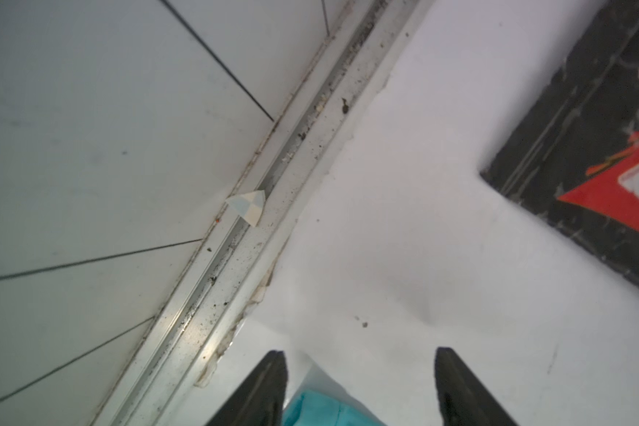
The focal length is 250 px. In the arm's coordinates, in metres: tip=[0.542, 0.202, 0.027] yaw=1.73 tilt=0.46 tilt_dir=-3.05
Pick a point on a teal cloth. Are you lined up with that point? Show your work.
Teal cloth: pixel (316, 416)
Where the gripper would land: (348, 341)
Offset right in the image ~ -0.014 m
Offset up in the image ~ -0.031 m
Image right, in the arm's axes = (cos(yaw), sin(yaw)) = (cos(1.73), sin(1.73)) = (-0.159, 0.987)
Image up, in the arm's axes = (-sin(yaw), cos(yaw)) = (-0.987, -0.159)
Move = offset right * image right + offset up * image up = -0.014 * (-0.159, 0.987) + (-0.031) * (-0.987, -0.159) = (0.033, -0.009) m
Target = tip + move = (0.542, 0.202) + (0.033, -0.009) = (0.575, 0.193) m
Distance to move = sqrt(0.033**2 + (-0.009)**2) = 0.034 m
Lined up (within 0.02 m)? 0.034 >= 0.02, so no
